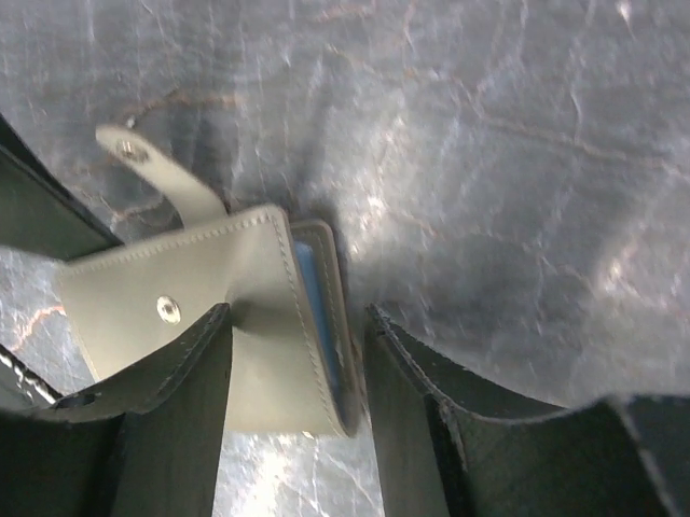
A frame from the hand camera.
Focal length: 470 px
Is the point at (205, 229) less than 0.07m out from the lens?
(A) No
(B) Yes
(A)
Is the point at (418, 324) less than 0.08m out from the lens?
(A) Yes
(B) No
(B)
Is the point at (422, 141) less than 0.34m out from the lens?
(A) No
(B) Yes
(B)
